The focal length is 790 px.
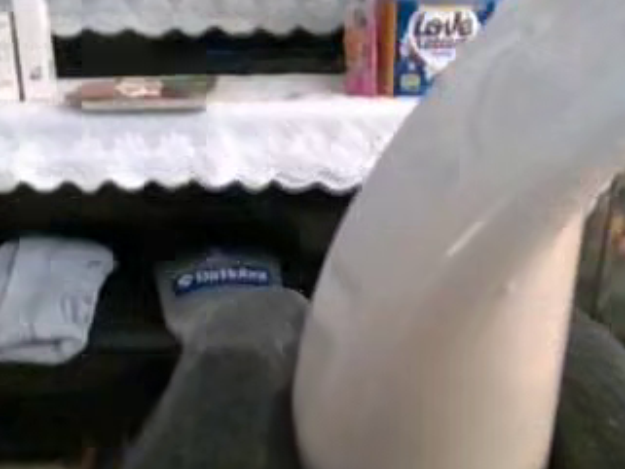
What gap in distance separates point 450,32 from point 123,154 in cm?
44.4

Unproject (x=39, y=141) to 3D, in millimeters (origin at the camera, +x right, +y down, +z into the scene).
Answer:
(-344, -118, 983)

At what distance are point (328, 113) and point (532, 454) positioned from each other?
3.159 ft

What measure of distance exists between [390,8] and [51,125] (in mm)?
450

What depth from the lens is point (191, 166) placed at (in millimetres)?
1000

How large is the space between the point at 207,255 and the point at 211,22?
1.165 ft

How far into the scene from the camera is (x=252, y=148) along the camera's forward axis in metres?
1.003

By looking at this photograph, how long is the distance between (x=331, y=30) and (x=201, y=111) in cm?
30.1

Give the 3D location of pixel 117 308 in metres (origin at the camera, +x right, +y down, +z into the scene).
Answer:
(-0.262, 0.099, 1.036)

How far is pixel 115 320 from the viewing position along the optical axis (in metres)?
1.013

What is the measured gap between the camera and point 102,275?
105.8 centimetres

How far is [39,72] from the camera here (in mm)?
1084

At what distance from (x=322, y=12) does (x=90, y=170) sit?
0.433 meters

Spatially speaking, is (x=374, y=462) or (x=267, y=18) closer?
(x=374, y=462)

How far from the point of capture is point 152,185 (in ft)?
3.333

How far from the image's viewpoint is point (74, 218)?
1022 millimetres

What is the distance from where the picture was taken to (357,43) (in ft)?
3.423

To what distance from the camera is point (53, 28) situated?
1.173 meters

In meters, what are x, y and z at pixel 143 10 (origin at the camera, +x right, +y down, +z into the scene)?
(-0.251, -0.328, 1.175)
